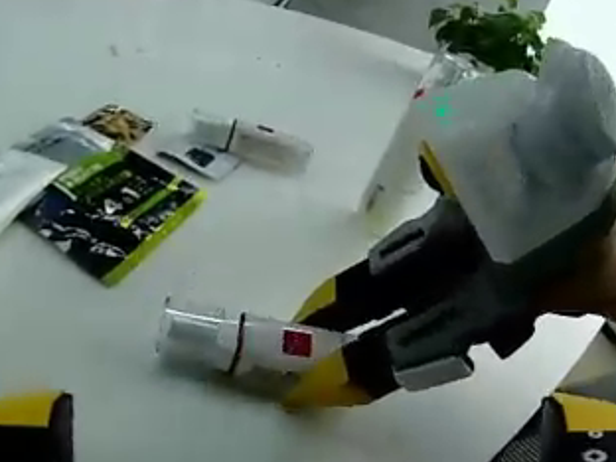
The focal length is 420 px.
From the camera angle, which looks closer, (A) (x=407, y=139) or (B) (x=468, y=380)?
(B) (x=468, y=380)

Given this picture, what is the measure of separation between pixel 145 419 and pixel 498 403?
9.21 inches

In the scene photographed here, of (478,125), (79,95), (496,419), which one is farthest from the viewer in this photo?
(79,95)

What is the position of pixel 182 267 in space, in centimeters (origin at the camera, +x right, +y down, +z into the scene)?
(-8.0, 2.4, 25.9)

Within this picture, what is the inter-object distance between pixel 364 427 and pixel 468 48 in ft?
3.178

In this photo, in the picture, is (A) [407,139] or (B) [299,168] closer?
(A) [407,139]

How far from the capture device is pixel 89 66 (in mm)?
427

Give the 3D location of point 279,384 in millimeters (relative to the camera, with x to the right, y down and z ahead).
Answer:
(-16, 85, 220)

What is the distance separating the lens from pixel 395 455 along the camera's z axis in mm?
208

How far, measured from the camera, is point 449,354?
159 mm

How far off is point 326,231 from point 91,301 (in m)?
0.197

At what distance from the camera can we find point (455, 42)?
94.6 cm

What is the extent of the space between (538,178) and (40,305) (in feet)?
0.795

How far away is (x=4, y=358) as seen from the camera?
0.163 meters

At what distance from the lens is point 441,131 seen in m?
0.139

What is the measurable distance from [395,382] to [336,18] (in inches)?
140.48

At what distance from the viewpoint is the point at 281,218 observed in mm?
338

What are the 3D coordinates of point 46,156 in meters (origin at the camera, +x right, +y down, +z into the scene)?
(-0.204, -0.056, 0.275)

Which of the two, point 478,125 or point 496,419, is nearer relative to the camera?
point 478,125

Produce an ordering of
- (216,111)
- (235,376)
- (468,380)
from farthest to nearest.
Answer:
(216,111), (468,380), (235,376)

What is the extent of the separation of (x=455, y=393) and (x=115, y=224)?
0.844 ft

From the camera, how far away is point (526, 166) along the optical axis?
120 mm

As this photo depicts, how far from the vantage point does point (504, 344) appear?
0.160m
